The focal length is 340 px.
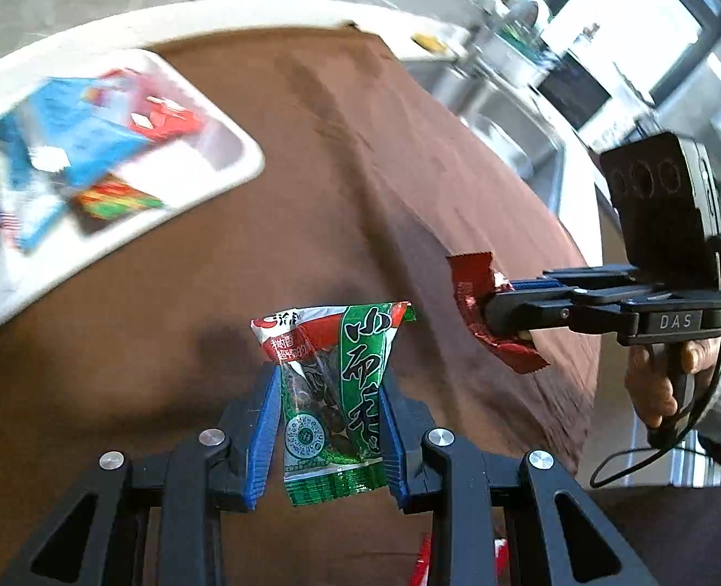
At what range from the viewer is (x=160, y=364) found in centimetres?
16.6

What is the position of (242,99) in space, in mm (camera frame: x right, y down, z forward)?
(-121, -208, 304)

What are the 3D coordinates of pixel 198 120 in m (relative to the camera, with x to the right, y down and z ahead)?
(-0.126, -0.139, 0.224)

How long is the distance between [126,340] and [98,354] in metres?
0.02

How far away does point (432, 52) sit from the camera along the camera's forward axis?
78.7cm

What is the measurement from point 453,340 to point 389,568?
18.5 centimetres

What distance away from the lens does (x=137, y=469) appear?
2.42 inches

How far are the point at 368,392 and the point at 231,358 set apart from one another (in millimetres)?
110

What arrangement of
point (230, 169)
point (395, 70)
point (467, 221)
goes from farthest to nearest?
point (395, 70) → point (467, 221) → point (230, 169)

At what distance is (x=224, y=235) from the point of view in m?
0.22

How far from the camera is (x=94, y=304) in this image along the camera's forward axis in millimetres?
159

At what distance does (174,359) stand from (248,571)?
0.446 feet

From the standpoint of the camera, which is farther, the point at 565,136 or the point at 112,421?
the point at 565,136

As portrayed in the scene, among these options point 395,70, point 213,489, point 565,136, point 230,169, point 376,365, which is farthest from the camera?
point 565,136

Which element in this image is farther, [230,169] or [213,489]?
[230,169]

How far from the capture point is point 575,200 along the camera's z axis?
0.77 m

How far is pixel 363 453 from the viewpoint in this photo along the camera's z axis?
109mm

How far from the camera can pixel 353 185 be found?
30.7 centimetres

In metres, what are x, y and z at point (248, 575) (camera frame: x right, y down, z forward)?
(-0.060, 0.165, 0.137)

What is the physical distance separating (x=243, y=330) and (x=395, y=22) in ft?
2.70

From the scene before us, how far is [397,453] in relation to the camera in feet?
0.25

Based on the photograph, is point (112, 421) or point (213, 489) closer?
point (213, 489)

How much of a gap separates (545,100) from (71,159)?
1742 millimetres
